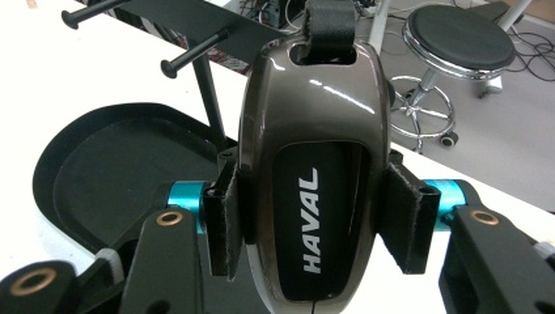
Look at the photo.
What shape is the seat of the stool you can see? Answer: Round, like a disc.
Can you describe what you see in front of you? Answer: My gripper is holding a glossy dark key fob marked HAVAL, with a black strap at its top. Behind it are a white tabletop and a black stand with pegs and an empty tray. A wheeled stool and some cables are on the grey floor in the background.
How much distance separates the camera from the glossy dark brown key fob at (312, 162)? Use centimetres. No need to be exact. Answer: 8 cm
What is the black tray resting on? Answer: The black tray is on a white table.
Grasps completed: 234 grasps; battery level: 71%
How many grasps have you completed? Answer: I have completed 234 grasps.
